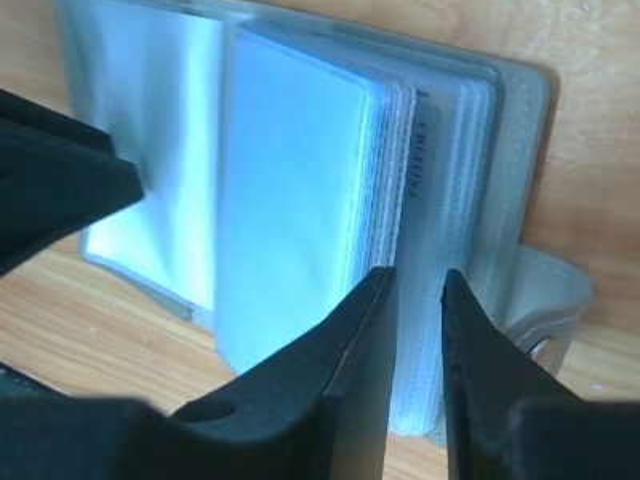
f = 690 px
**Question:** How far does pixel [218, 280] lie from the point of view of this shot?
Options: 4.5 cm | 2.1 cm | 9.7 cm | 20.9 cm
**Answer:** 20.9 cm

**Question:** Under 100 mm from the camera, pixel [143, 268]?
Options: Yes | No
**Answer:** No

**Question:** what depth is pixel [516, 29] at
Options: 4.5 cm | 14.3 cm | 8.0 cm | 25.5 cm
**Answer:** 14.3 cm

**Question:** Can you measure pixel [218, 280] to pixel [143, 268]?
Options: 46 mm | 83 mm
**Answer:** 46 mm

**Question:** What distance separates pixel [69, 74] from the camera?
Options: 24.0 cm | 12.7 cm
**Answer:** 24.0 cm

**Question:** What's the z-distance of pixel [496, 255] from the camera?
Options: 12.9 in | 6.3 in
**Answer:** 6.3 in

